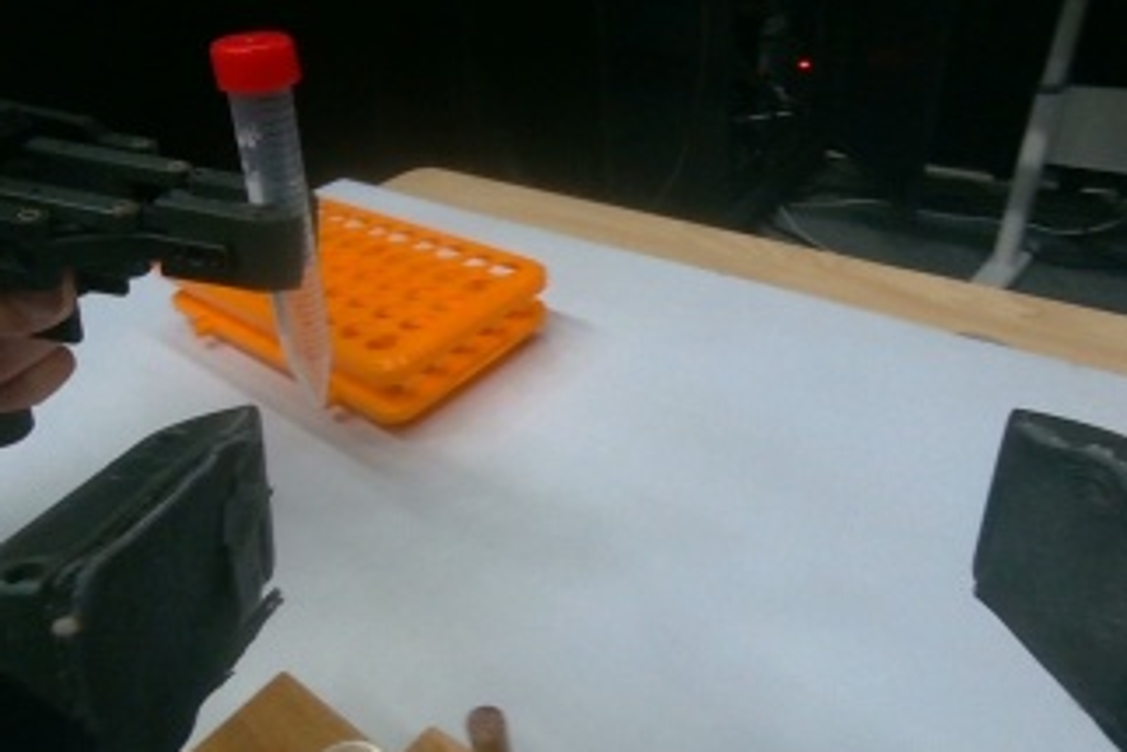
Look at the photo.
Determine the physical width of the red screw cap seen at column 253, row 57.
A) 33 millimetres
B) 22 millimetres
B) 22 millimetres
